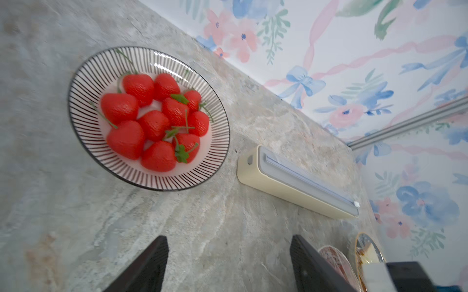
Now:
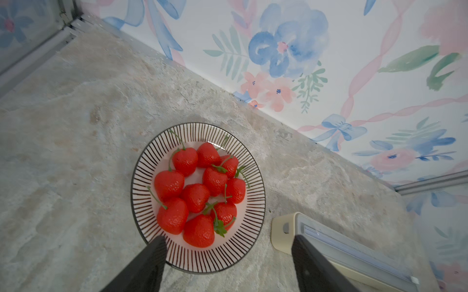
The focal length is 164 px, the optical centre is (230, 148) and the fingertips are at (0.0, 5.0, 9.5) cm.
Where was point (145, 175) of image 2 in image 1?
[87, 94]
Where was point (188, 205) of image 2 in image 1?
[143, 129]
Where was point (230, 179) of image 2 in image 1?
[192, 112]
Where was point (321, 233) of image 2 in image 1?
[282, 164]
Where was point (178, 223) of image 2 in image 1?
[132, 143]
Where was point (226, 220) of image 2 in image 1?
[188, 146]
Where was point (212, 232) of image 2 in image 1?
[173, 155]
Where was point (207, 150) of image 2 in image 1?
[165, 80]
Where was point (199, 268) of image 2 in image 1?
[158, 186]
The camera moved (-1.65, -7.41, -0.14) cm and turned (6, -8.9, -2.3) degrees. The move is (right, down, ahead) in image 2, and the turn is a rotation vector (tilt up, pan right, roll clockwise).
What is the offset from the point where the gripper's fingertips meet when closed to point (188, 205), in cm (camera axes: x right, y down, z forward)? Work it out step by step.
Match in image 1: (143, 129)
Lens distortion: small, but non-square pixels can throw off triangulation
Estimated depth ≈ 21.7 cm
Right of the camera ≈ -5.6 cm
Down from the camera ≈ 7.0 cm
Offset = (right, down, depth) - fingertips = (-5.6, 7.0, 21.7) - (0.0, 5.0, 9.5) = (-5.6, 2.0, 12.2) cm
Between the fingers? no
